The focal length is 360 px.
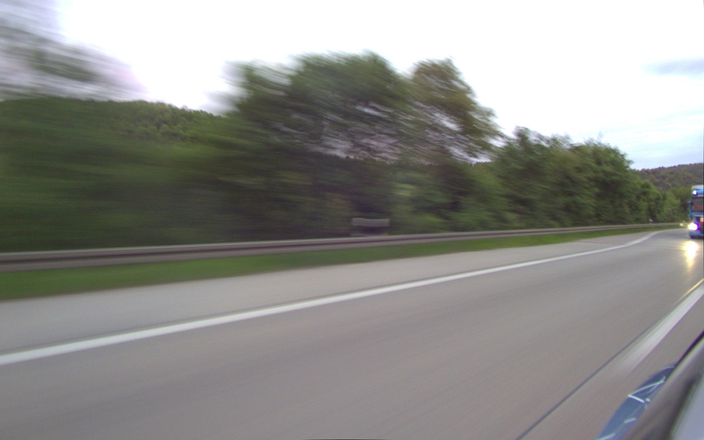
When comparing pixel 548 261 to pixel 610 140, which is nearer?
pixel 548 261

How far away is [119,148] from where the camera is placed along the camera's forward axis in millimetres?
11197

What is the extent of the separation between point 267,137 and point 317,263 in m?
5.84

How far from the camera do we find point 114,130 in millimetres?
10486

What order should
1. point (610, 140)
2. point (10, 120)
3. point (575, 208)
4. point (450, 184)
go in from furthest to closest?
point (610, 140) → point (575, 208) → point (450, 184) → point (10, 120)

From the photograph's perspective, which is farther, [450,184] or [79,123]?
[450,184]

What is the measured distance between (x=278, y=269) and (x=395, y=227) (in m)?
10.4

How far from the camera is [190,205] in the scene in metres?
12.7

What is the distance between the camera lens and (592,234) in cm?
2670

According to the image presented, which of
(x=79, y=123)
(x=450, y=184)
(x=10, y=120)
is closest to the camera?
(x=10, y=120)

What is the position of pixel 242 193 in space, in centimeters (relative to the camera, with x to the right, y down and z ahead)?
(-407, -82, 1419)

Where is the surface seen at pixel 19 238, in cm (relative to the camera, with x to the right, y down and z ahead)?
(-838, 55, 930)

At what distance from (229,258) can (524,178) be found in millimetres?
26667

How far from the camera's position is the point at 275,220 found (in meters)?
15.5

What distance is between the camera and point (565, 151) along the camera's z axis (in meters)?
31.7

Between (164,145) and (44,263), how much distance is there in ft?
20.6

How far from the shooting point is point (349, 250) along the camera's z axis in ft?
39.8

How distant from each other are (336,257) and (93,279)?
20.4ft

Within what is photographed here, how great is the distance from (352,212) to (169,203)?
9360 millimetres

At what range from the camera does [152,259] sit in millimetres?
7605

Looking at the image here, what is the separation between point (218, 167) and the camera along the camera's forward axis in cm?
1429

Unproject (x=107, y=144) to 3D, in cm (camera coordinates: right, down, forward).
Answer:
(-753, -215, 1144)

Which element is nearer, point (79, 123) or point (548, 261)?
point (79, 123)
